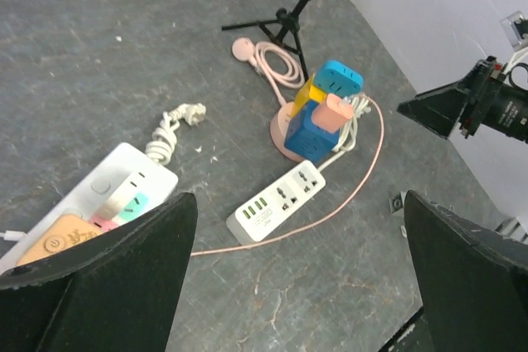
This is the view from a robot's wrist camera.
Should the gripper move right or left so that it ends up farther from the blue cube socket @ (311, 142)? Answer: Left
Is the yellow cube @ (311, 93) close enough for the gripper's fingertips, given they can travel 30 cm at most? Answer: No
